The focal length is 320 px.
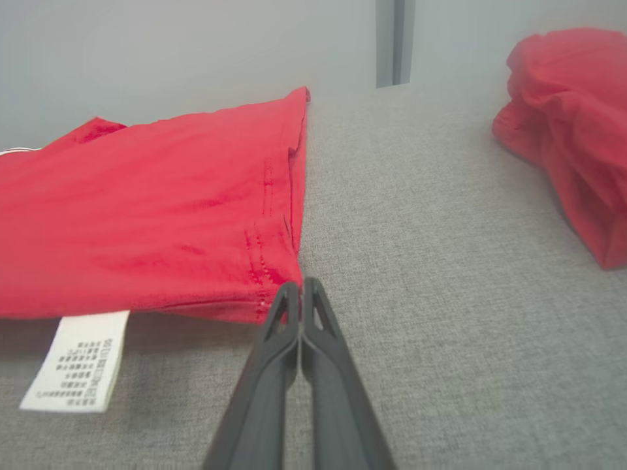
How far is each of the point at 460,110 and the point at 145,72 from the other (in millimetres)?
535

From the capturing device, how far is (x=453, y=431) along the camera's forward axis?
0.108m

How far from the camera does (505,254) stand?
6.22 inches

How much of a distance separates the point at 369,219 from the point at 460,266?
5.3cm

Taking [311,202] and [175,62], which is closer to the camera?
[311,202]

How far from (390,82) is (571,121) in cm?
49.7

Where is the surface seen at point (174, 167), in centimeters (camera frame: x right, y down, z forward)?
(-9.9, -4.8, 22.8)

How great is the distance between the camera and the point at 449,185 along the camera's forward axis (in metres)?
0.199

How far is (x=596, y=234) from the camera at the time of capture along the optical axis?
0.154 metres

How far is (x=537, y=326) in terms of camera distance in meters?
0.131

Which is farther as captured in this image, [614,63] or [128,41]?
[128,41]

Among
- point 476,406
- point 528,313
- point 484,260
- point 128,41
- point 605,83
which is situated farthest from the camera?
point 128,41

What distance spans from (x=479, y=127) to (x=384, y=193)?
105mm

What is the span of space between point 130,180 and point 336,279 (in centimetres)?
16.4

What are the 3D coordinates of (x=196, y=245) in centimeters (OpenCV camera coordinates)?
(-5.5, 0.5, 15.0)

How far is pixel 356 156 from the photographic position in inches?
9.30

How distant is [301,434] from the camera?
108mm

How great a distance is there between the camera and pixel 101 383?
3.52 inches

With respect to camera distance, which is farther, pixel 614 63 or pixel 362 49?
pixel 362 49

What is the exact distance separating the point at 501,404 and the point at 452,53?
633 mm

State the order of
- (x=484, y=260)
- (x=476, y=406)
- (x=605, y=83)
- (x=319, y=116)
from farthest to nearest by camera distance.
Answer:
(x=319, y=116) → (x=605, y=83) → (x=484, y=260) → (x=476, y=406)

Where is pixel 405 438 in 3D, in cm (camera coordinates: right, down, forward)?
(3.2, 7.1, 10.7)

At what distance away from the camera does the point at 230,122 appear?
0.935 ft
